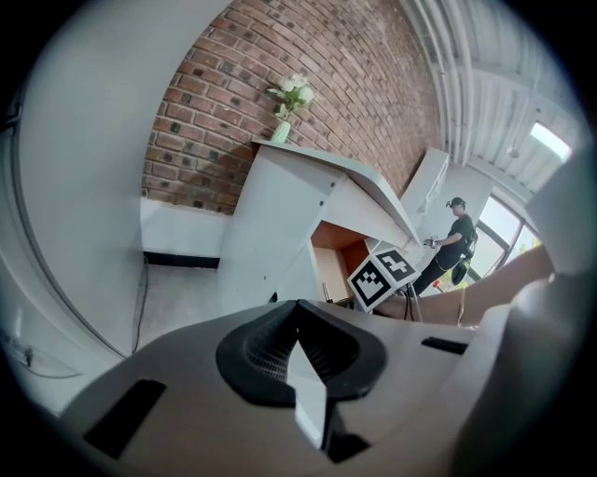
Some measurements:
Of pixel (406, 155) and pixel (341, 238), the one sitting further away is pixel (406, 155).
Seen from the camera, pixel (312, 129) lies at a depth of 614 mm.
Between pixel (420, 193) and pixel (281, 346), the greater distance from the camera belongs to pixel (420, 193).
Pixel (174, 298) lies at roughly 542 mm from the camera.
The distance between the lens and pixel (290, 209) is 266 mm.
